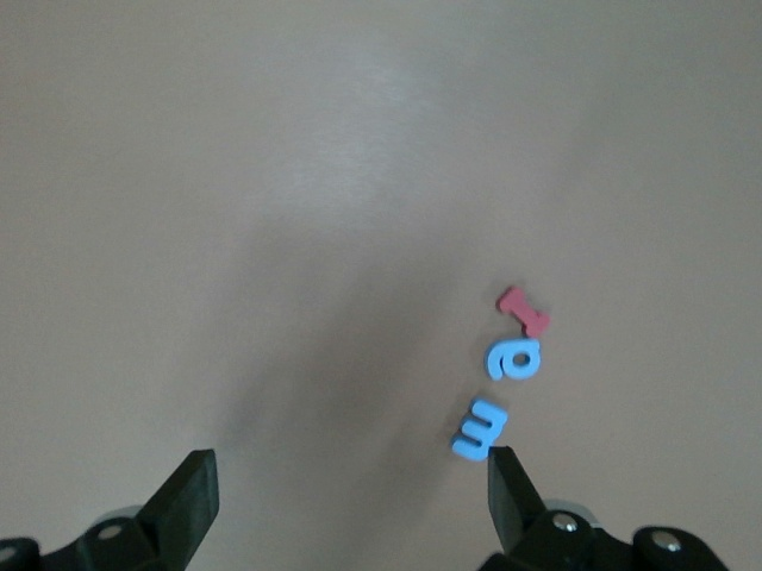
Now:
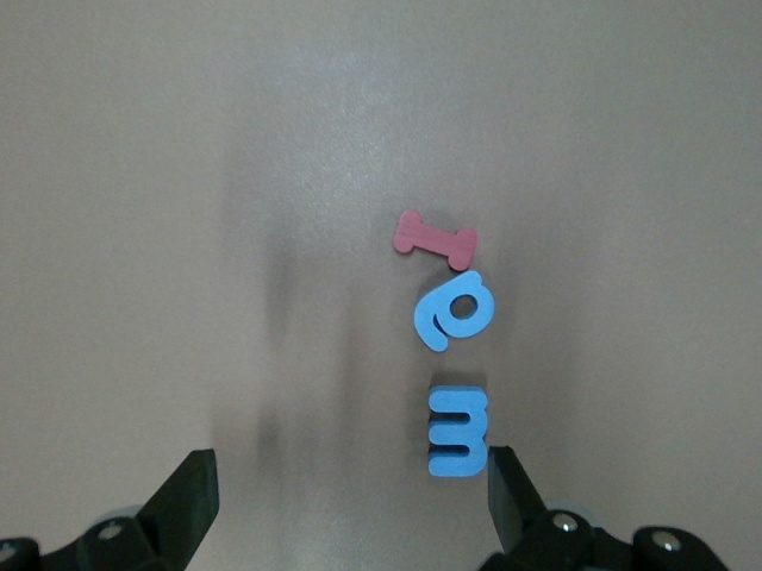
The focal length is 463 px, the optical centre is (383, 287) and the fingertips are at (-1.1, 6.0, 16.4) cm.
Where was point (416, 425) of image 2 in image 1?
[454, 416]
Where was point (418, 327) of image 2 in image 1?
[488, 360]
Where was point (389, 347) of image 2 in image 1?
[463, 363]
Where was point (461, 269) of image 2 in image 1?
[530, 336]
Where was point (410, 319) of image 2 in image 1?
[484, 351]
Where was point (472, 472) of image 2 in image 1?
[477, 458]
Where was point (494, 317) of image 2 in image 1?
[537, 374]
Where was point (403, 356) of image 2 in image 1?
[469, 371]
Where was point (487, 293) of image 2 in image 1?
[538, 358]
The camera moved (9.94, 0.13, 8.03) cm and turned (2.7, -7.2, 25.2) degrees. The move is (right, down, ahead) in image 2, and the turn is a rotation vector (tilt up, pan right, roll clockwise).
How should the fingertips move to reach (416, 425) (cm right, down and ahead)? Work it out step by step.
Same point in image 1: (454, 416)
Lens distortion: small
With the camera's turn undone = (454, 416) rotated by (-2.7, 7.2, -25.2) degrees = (571, 386)
Disparity in x = 571 - 416 = 155 px
Pixels from centre = 571 - 383 = 188 px
Depth = (focal length * move right - pixels from centre * move ahead) / disparity = (463 * 9.94 - 188 * 8.03) / 155 = (4602.22 - 1509.64) / 155 = 3092.58 / 155 = 20.0 cm
Right of the camera = (x - centre x) * depth / focal length = (416 - 383) * 20.0 / 463 = 1.4 cm
Down from the camera = (y - centre y) * depth / focal length = (425 - 287) * 20.0 / 463 = 6.0 cm
From the fingertips = (right, down, depth) - fingertips = (1.4, 6.0, 20.0) - (-1.1, 6.0, 16.4) = (2.5, 0.0, 3.6) cm
If I closed now, would that point be between the fingertips? no
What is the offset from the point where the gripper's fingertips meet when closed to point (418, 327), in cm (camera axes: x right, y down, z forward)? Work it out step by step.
Same point in image 1: (488, 360)
Lens distortion: small
With the camera's turn undone = (488, 360) rotated by (-2.7, 7.2, -25.2) degrees = (578, 318)
Disparity in x = 578 - 418 = 160 px
Pixels from centre = 578 - 383 = 195 px
Depth = (focal length * move right - pixels from centre * move ahead) / disparity = (463 * 9.94 - 195 * 8.03) / 160 = (4602.22 - 1565.85) / 160 = 3036.37 / 160 = 19.0 cm
Right of the camera = (x - centre x) * depth / focal length = (418 - 383) * 19.0 / 463 = 1.4 cm
Down from the camera = (y - centre y) * depth / focal length = (327 - 287) * 19.0 / 463 = 1.6 cm
From the fingertips = (right, down, depth) - fingertips = (1.4, 1.6, 19.0) - (-1.1, 6.0, 16.4) = (2.5, -4.4, 2.6) cm
If I closed now, would that point be between the fingertips? no
